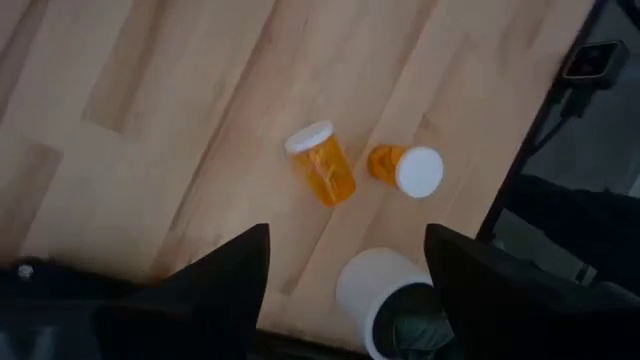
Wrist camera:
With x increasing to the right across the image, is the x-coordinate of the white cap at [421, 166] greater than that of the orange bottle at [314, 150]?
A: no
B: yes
B
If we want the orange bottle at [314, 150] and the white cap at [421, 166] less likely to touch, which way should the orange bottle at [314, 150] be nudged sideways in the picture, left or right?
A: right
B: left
B
